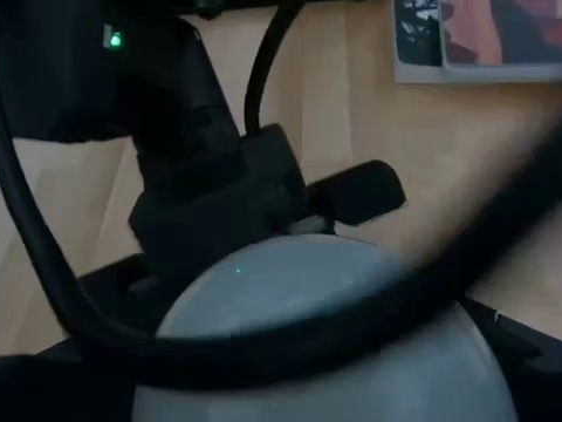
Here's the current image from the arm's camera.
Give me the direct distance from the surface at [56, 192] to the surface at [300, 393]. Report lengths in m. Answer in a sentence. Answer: My estimate is 0.356 m.
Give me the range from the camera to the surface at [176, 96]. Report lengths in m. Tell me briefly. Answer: Roughly 0.155 m from the viewpoint.
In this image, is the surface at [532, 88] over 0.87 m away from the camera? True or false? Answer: False.
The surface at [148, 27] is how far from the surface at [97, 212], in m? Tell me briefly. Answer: Just about 0.229 m.
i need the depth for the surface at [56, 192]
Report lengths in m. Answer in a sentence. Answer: It's about 0.343 m away.
